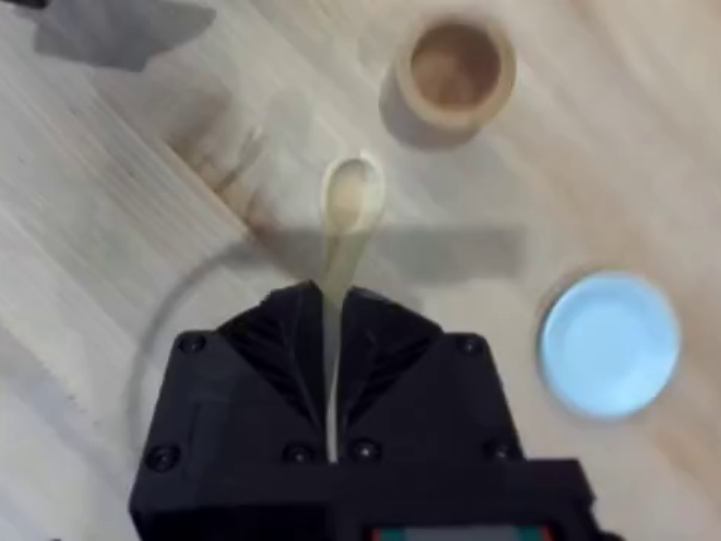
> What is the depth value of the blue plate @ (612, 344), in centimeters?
32.1 centimeters.
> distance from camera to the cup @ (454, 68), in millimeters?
292 millimeters.
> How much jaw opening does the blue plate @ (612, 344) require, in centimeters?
8.4 centimeters.
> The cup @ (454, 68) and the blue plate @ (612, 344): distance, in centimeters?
18.4 centimeters.
